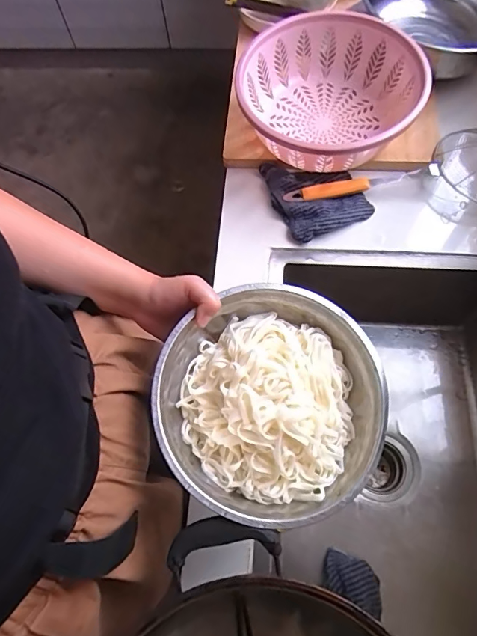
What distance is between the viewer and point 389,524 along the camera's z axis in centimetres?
69.9

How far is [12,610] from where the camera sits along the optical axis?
0.323 m

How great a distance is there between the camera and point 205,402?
1.388 feet

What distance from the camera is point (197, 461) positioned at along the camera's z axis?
41.4 centimetres

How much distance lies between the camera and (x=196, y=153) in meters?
1.744

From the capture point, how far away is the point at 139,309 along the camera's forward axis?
44.8cm

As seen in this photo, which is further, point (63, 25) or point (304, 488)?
point (63, 25)

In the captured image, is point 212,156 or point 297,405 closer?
point 297,405

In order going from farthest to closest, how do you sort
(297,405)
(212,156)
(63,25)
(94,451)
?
(63,25)
(212,156)
(297,405)
(94,451)

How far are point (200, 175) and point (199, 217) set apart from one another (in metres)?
0.171

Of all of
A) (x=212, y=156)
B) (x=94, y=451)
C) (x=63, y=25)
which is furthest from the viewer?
(x=63, y=25)

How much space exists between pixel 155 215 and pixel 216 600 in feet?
5.389

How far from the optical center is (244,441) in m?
0.402

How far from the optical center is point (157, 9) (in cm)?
189.4

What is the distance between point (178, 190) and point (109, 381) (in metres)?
1.555

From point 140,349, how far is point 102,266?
97 millimetres

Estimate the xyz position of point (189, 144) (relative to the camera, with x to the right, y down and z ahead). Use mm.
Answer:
(-200, -710, 1759)

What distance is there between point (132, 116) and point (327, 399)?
1.867m

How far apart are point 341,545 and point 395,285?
43.6 centimetres

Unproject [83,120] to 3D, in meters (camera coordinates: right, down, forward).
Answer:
(-0.726, -0.922, 2.016)

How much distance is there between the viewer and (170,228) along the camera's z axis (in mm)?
1893

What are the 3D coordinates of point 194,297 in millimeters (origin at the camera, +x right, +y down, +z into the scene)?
(-43, -20, 420)

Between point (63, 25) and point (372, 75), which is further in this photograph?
point (63, 25)
